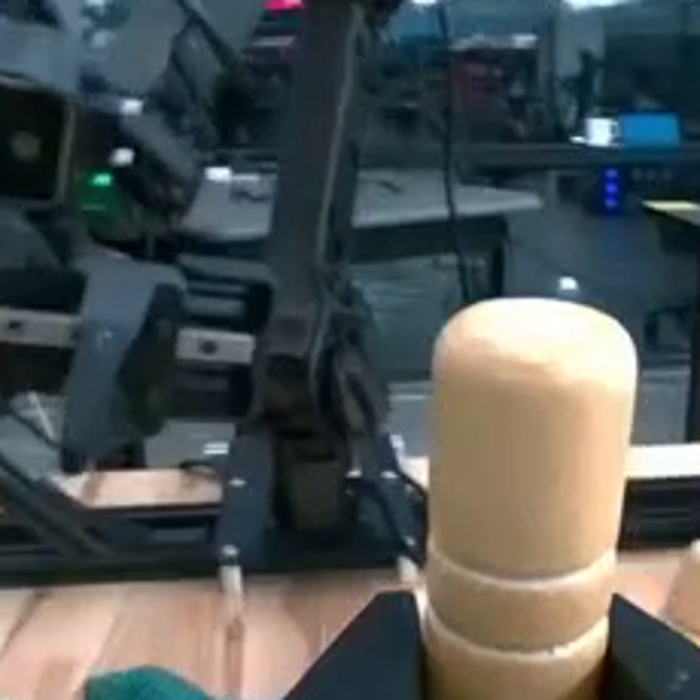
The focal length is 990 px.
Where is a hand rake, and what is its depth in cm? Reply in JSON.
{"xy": [521, 628], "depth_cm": 8.5}
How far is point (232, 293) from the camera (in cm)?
34.2
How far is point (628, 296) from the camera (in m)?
3.693
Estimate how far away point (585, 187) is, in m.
3.608
